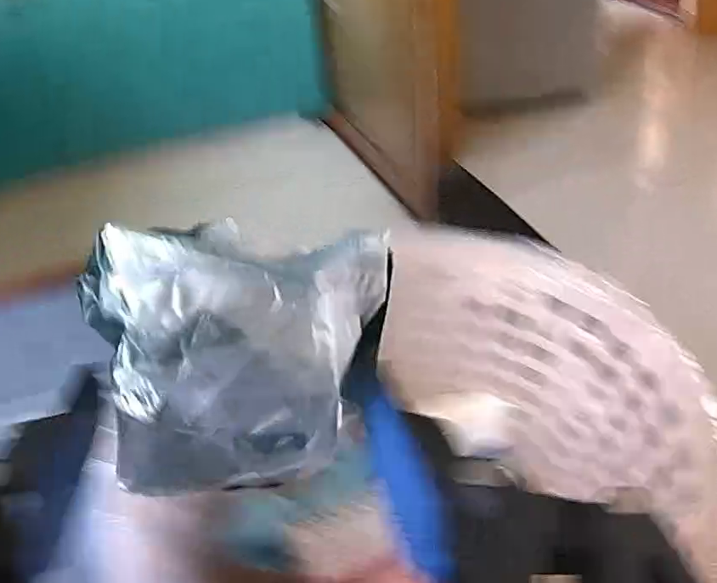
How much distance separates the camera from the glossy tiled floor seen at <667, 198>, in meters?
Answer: 1.253 m
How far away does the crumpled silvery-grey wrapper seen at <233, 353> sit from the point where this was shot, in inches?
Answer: 4.0 in
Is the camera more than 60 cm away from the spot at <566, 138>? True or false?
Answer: true
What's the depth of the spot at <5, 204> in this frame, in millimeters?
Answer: 1341 mm
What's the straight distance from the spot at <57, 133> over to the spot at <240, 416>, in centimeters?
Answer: 154.1 cm
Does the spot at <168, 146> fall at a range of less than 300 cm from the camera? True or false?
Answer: true
